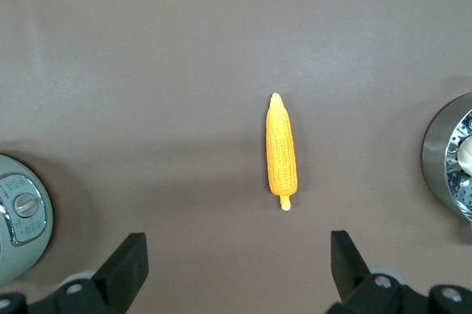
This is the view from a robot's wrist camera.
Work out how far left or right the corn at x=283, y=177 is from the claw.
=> 5 cm right.
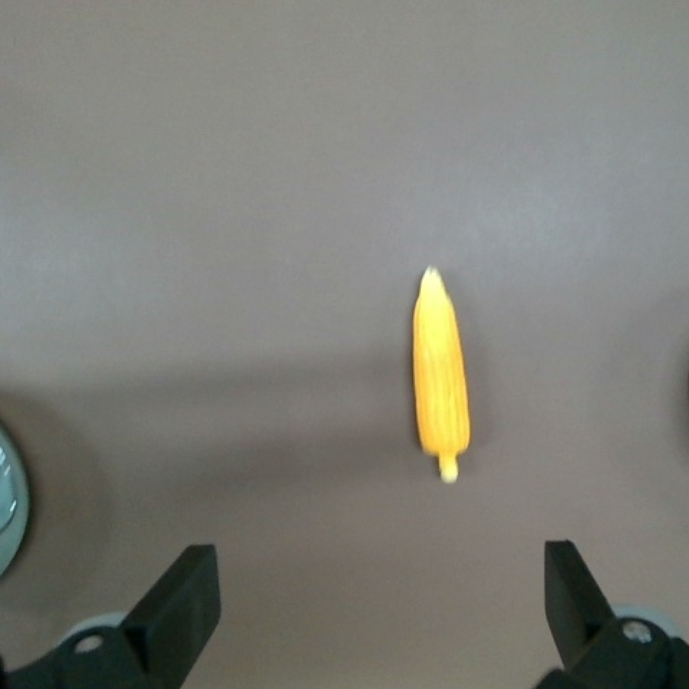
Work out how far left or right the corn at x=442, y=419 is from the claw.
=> 4 cm right.
